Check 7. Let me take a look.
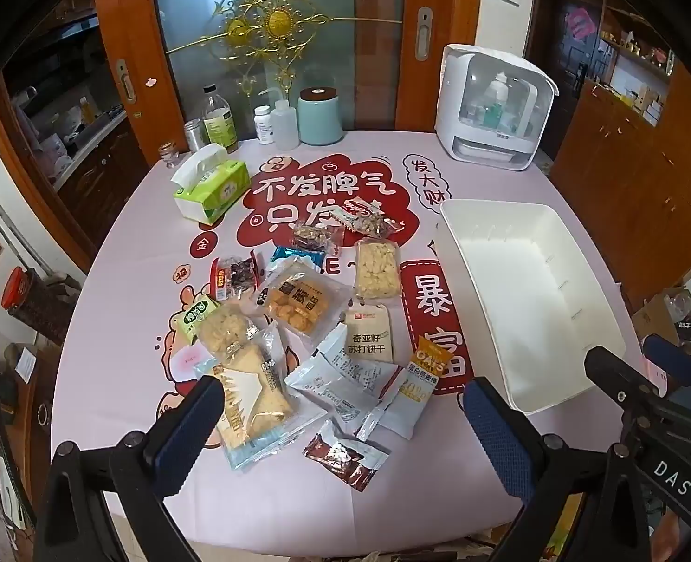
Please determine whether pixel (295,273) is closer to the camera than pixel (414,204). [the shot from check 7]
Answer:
yes
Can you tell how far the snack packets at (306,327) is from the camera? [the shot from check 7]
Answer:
roughly 33.7cm
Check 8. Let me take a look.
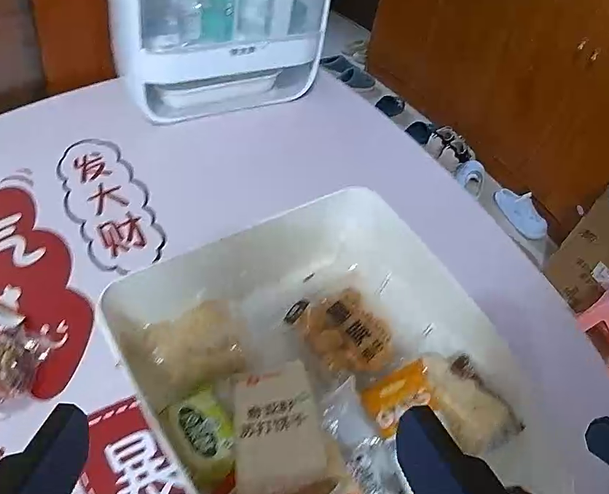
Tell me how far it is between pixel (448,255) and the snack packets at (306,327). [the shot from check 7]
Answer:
roughly 22.0cm
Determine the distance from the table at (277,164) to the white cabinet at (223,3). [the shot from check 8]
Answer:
roughly 20.7cm
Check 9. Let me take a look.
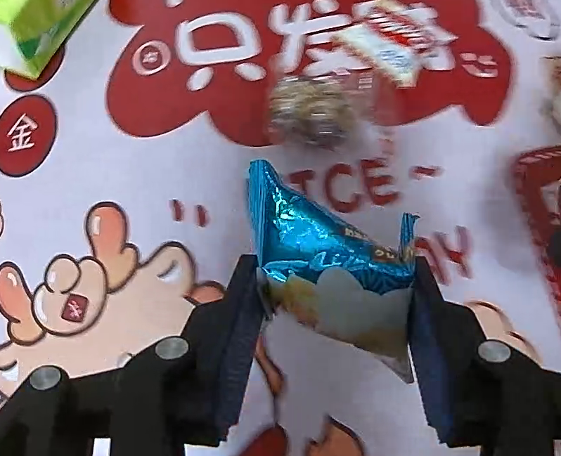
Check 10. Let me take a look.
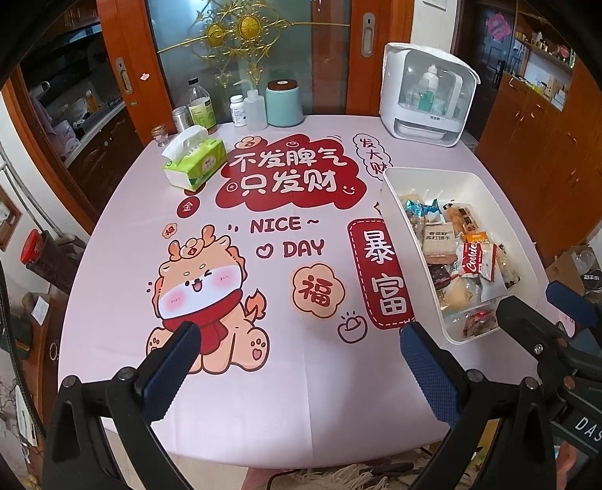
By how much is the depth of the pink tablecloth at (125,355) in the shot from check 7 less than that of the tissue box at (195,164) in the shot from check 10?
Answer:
12.1cm
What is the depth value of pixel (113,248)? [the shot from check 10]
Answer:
roughly 41.5cm
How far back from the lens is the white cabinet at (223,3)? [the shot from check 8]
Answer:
roughly 46.7cm
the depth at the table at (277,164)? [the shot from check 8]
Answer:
roughly 51.8cm
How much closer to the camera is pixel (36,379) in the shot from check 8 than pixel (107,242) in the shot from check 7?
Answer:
18.5cm
